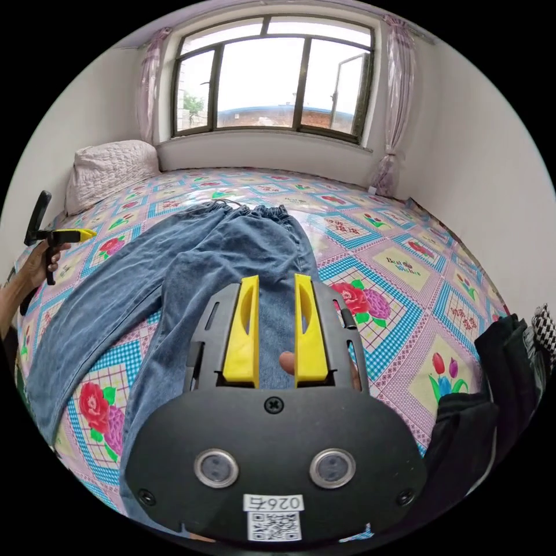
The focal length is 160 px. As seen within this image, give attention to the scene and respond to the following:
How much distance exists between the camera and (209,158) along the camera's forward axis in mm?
1223

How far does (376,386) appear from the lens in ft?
0.606

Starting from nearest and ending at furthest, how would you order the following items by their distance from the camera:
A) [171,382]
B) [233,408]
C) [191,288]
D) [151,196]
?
1. [233,408]
2. [171,382]
3. [191,288]
4. [151,196]

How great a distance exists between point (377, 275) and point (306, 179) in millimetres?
1060

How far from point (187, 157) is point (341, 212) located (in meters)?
1.618

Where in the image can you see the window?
[272, 75]

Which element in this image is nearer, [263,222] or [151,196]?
[263,222]

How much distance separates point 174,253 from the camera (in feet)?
1.116

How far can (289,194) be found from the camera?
0.740 metres

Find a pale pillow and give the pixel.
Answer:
(109, 167)

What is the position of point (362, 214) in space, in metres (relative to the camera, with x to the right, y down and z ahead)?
(0.399, -0.320, 0.681)

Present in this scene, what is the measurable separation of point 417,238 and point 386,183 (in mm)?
823

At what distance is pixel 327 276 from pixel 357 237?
0.811 feet

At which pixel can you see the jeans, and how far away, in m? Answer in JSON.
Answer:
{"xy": [232, 248], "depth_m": 0.355}

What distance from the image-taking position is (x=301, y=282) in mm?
108

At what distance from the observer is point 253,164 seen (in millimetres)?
1253

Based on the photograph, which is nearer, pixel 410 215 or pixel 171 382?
pixel 171 382

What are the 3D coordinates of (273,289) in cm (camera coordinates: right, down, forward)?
(-1.1, 1.5, 29.0)

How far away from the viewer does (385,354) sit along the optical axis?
0.221 metres

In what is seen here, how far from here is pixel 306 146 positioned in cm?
107.9
